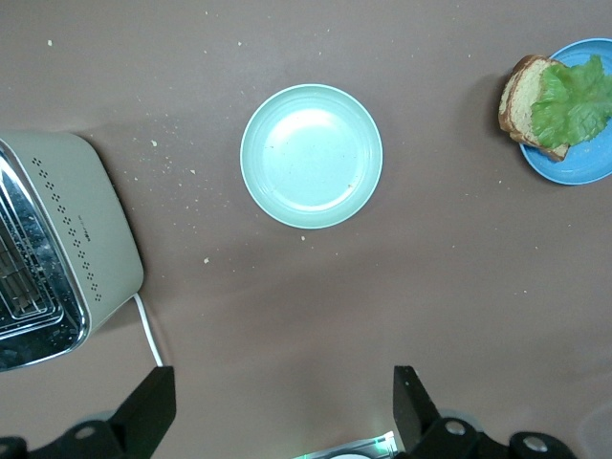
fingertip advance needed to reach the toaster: 22.2 centimetres
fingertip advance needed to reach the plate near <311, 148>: 38.0 centimetres
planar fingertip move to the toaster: left: 23.9 centimetres; up: 0.8 centimetres
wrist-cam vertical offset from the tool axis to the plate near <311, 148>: up: 15.1 centimetres
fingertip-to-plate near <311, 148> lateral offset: right: 1.3 centimetres
